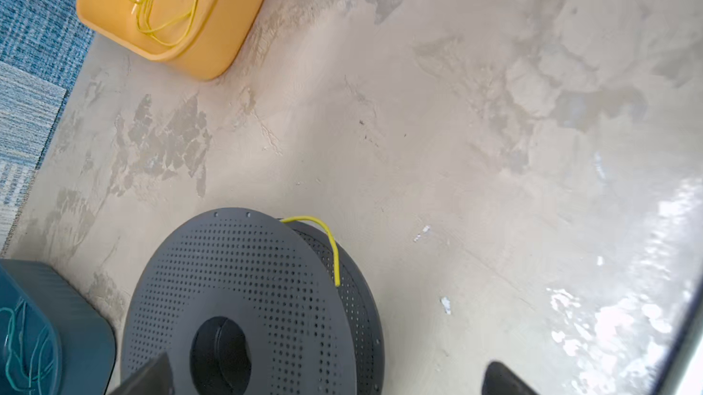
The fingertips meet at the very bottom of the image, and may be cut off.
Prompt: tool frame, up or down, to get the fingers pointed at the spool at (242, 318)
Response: down

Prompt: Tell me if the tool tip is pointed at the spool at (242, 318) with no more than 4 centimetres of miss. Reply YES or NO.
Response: NO

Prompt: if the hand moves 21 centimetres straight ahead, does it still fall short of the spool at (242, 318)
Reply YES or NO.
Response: NO

